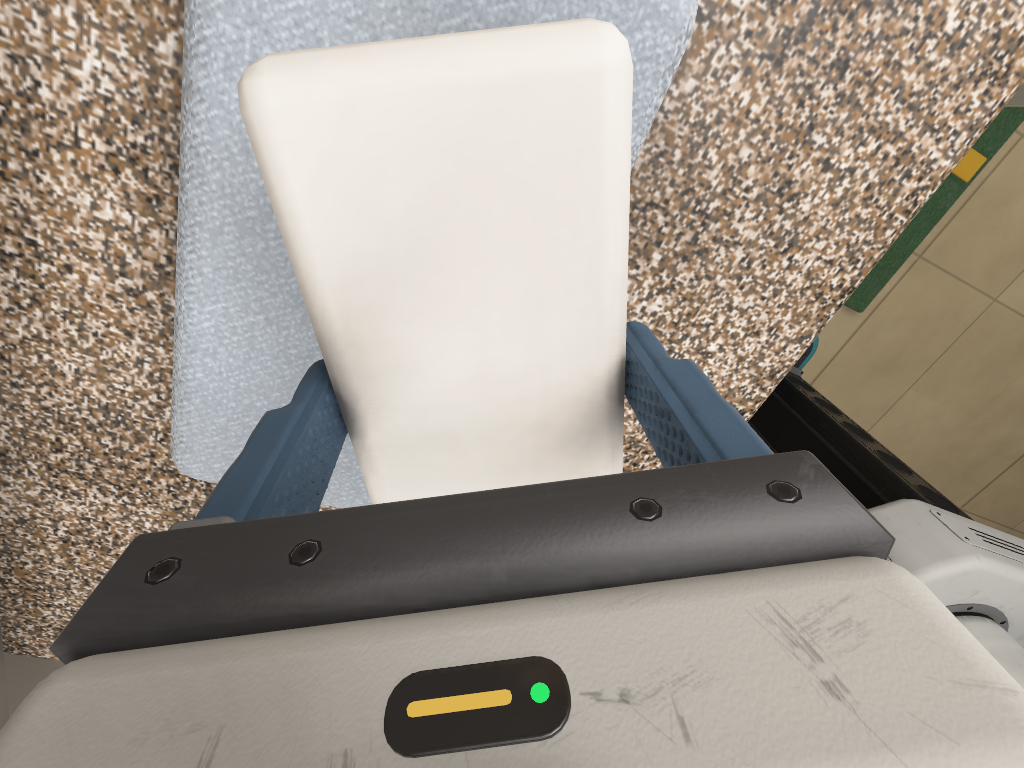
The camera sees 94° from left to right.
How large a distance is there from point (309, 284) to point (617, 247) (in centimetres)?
7.9

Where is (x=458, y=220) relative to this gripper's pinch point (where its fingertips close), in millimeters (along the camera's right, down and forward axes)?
(-3, -33, -48)

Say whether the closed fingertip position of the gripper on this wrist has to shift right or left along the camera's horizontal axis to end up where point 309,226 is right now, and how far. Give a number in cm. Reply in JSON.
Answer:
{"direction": "left", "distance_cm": 3.8}

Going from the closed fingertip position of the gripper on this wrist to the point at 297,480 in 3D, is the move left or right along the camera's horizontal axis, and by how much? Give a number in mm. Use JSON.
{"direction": "left", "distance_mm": 41}

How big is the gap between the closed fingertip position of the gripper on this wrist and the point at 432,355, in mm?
33

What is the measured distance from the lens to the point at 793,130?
0.24 metres

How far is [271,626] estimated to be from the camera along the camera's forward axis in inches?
2.42

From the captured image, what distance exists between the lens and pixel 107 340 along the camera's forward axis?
0.26m

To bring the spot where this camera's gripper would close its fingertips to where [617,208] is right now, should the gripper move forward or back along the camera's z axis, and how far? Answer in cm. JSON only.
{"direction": "back", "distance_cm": 4.6}

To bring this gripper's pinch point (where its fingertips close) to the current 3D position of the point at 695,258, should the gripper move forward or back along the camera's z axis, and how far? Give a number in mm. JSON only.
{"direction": "forward", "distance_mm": 101}

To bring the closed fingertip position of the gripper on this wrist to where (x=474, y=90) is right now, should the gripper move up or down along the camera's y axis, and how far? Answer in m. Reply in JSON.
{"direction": "up", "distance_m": 0.057}

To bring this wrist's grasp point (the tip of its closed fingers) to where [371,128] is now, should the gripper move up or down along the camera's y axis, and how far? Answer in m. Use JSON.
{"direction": "up", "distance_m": 0.050}

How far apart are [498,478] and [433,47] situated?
0.12m

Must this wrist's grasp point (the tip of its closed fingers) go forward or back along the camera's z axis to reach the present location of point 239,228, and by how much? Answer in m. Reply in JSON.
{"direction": "forward", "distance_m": 0.034}

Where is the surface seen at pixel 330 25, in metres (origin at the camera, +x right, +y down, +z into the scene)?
(-0.063, -0.125, 0.166)

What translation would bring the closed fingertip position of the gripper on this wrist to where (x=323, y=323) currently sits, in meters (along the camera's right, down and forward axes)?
(-0.040, -0.010, -0.037)

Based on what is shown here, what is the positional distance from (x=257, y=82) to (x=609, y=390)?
0.11 metres

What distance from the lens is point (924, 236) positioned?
124.7 centimetres

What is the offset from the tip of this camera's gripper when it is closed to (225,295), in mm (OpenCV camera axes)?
(-116, -33, 47)

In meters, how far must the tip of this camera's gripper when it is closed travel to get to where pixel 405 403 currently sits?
0.03
